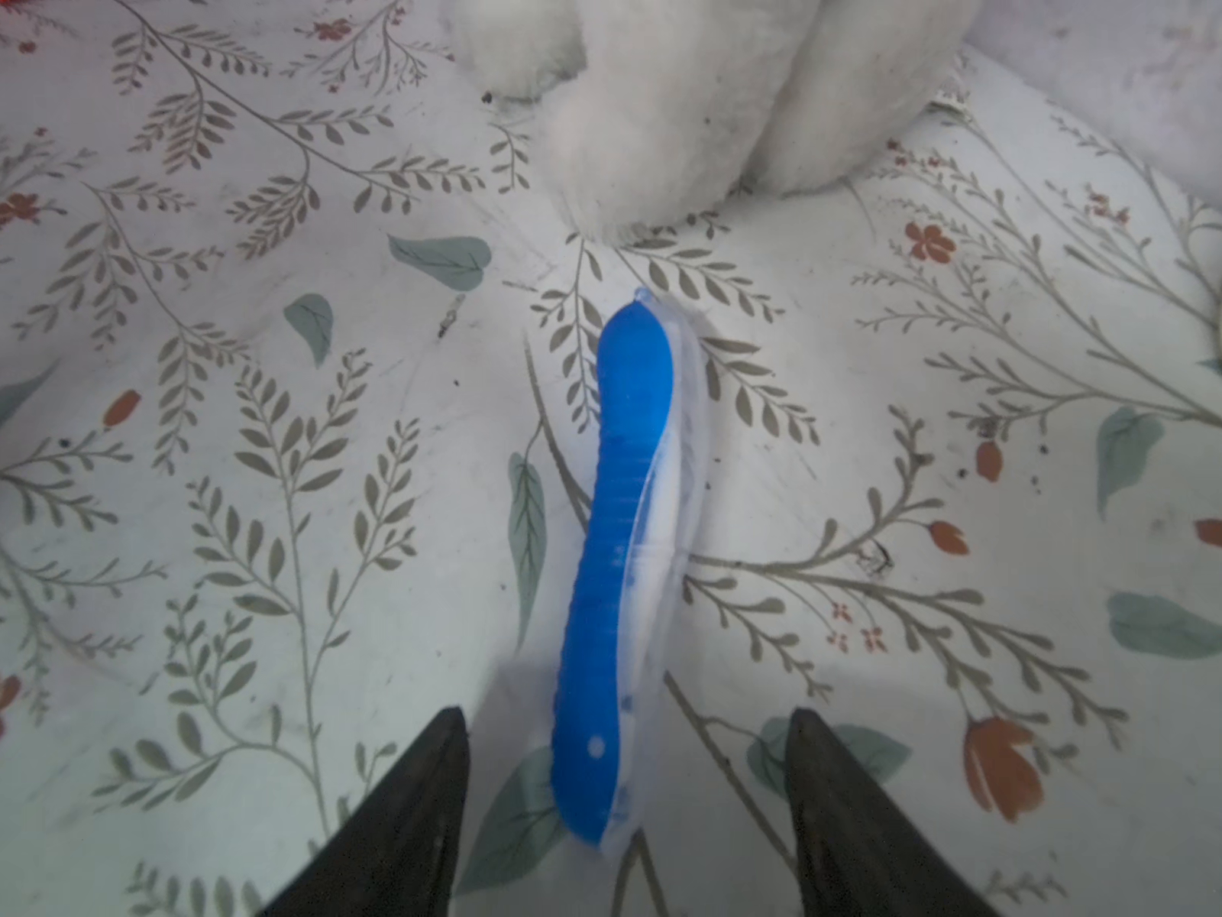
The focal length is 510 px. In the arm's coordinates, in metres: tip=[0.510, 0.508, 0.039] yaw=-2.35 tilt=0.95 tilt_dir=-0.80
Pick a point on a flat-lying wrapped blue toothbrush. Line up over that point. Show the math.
Flat-lying wrapped blue toothbrush: pixel (618, 516)
Spot straight below the gripper: (629, 740)
Offset right in the image ≈ -0.002 m
Offset up in the image ≈ 0.036 m
Image right, in the arm's axes = (cos(yaw), sin(yaw)) = (cos(-2.35), sin(-2.35)) = (-0.703, -0.711)
Image up, in the arm's axes = (-sin(yaw), cos(yaw)) = (0.711, -0.703)
Move = offset right · image right + offset up · image up = -0.002 · (-0.703, -0.711) + 0.036 · (0.711, -0.703) = (0.027, -0.024) m
Goal = tip + move = (0.510, 0.508) + (0.027, -0.024) = (0.537, 0.484) m
Length of the move = √(0.027² + (-0.024)²) = 0.036 m
Already lined up (within 0.02 m)? 0.036 ≥ 0.02, so no
